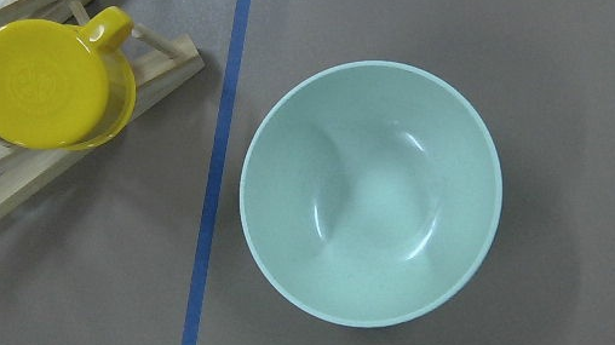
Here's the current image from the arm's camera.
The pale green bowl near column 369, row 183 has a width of 13.4 centimeters.
